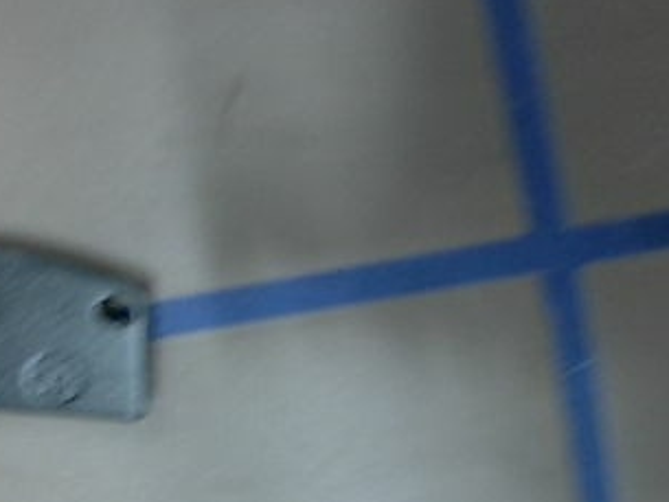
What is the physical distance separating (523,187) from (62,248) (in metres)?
0.12

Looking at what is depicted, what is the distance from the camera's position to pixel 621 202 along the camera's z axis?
0.823 feet

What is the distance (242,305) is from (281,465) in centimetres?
4.5

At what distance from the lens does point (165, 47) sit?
247 millimetres

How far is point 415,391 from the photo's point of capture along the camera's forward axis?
261 millimetres

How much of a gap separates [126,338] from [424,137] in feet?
0.29

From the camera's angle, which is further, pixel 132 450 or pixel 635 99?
pixel 132 450

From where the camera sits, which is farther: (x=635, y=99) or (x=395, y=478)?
(x=395, y=478)

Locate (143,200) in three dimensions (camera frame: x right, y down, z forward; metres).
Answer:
(-0.047, -0.012, 0.254)

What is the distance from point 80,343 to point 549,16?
13.8cm

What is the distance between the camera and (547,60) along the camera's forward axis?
0.803 ft

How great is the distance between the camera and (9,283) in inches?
9.75

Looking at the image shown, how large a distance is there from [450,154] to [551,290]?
43 millimetres

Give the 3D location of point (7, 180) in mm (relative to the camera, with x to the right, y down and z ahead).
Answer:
(-80, -17, 253)

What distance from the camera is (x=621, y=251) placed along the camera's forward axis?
0.830ft

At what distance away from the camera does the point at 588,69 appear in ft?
0.80

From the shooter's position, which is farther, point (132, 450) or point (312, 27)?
point (132, 450)

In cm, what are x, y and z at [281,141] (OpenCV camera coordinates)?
(-1.3, -2.6, 25.0)

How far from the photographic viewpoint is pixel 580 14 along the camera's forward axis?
24.3cm

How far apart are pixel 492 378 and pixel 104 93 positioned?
0.392ft

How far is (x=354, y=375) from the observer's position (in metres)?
0.26
